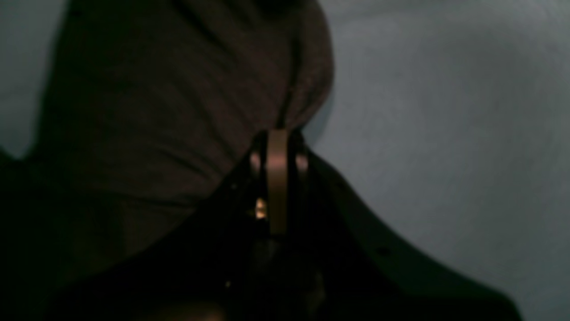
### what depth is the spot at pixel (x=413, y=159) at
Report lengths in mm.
roughly 111 mm

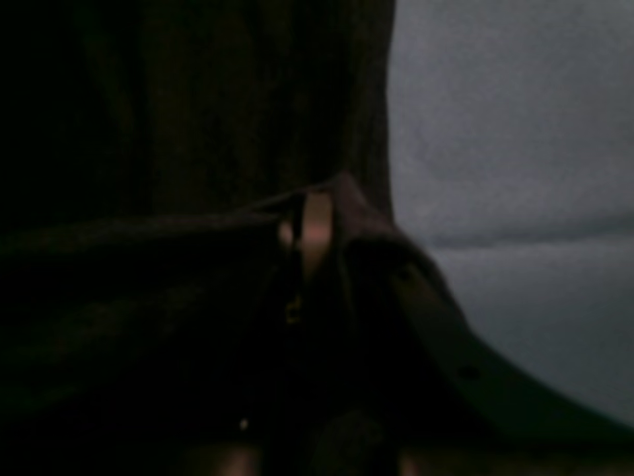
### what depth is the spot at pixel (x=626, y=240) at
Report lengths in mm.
roughly 153 mm

